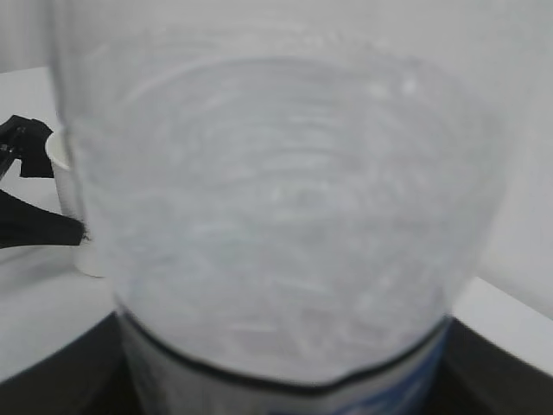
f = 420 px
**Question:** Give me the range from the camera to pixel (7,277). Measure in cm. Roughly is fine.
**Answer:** 38

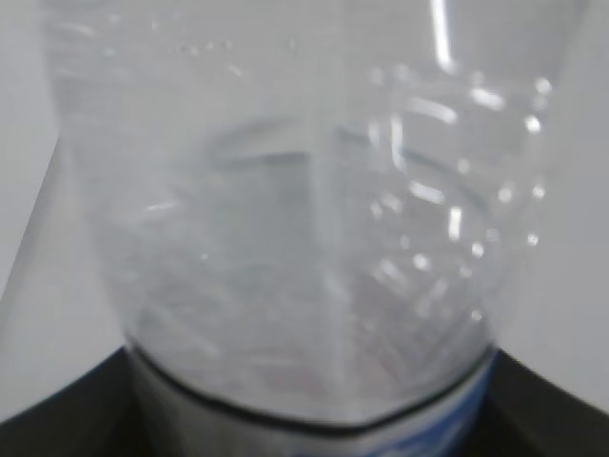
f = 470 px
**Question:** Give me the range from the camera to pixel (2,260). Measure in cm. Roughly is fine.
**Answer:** 19

